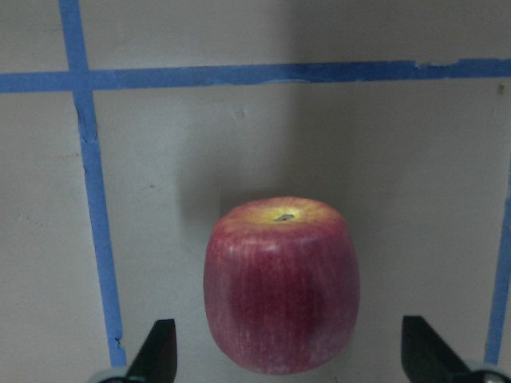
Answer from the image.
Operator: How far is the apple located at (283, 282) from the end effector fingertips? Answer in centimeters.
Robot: 2.4 cm
